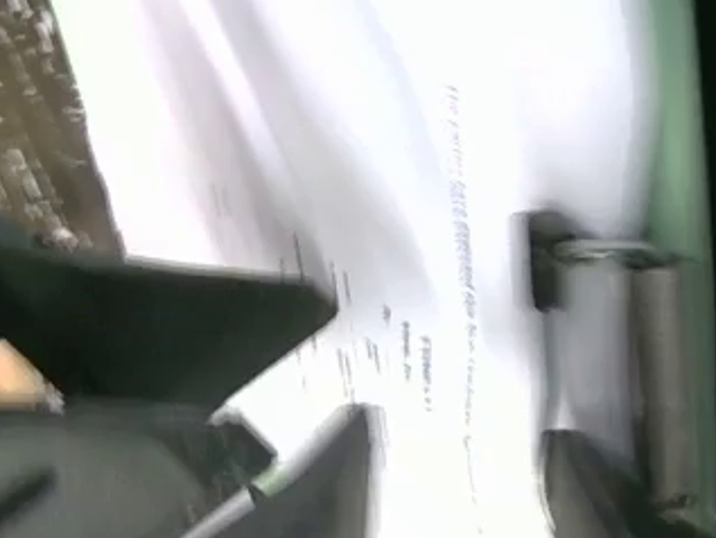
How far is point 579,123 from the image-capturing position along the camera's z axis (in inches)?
6.31

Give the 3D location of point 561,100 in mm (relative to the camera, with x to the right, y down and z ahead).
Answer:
(38, -31, 162)

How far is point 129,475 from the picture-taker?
153mm

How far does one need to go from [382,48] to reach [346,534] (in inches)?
4.42

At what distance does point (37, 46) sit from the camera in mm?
393

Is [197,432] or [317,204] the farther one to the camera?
[317,204]

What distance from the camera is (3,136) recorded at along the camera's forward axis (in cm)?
49.1

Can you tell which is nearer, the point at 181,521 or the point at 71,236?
the point at 181,521

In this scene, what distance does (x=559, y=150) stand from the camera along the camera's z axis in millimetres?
167

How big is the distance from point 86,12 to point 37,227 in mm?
193

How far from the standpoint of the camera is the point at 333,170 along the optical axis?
23.5cm

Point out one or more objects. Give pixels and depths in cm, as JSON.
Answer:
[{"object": "clip", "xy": [640, 356], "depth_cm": 13.5}, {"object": "sheet", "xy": [326, 30], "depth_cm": 21.6}]

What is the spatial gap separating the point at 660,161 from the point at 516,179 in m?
0.036

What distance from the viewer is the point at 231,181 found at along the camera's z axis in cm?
28.8

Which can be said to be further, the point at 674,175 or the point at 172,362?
the point at 172,362

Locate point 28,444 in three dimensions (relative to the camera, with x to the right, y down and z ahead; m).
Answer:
(-0.054, 0.029, 0.151)

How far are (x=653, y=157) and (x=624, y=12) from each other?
25mm

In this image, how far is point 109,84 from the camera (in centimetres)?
34.4
